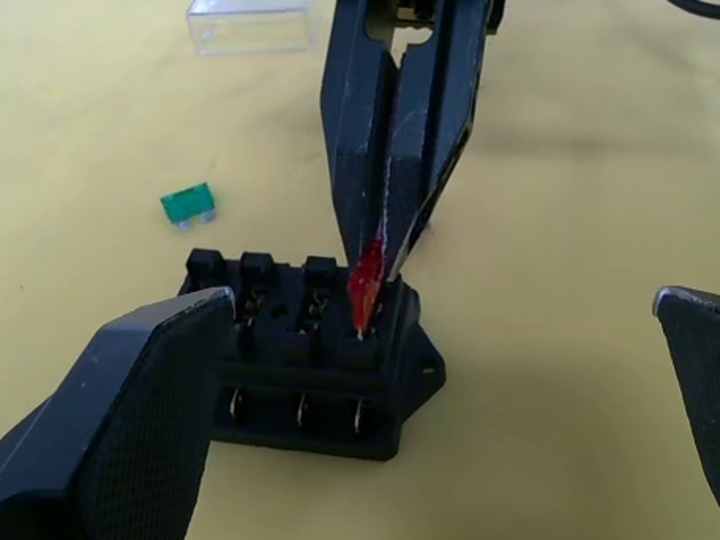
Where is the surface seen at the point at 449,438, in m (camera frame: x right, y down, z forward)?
(0.023, 0.043, 0.159)

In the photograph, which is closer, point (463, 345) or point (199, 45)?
point (463, 345)

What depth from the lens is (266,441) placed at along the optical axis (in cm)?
16.0

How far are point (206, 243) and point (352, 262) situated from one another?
0.308ft

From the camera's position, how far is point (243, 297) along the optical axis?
0.549 ft

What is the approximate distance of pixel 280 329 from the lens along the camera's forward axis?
158 millimetres

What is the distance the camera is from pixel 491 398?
0.539ft

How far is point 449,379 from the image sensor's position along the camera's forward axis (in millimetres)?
170

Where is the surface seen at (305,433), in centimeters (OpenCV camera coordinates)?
(-1.4, 4.1, 15.9)

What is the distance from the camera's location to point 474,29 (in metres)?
0.13

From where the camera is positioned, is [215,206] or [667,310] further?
[215,206]

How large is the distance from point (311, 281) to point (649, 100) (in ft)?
0.59

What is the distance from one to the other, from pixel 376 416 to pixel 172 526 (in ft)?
0.28

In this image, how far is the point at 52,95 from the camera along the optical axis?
314mm

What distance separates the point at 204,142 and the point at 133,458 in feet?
0.71

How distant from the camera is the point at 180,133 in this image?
27.5 cm

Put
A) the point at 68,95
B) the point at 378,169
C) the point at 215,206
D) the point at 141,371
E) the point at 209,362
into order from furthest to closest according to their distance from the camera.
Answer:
the point at 68,95 → the point at 215,206 → the point at 378,169 → the point at 209,362 → the point at 141,371

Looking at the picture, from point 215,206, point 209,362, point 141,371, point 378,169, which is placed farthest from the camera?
point 215,206

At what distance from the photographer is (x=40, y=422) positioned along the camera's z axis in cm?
6.3

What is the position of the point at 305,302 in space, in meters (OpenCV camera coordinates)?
(-0.014, 0.008, 0.163)

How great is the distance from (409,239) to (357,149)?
0.074 feet

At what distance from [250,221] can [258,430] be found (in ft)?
0.29

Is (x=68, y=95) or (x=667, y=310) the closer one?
(x=667, y=310)
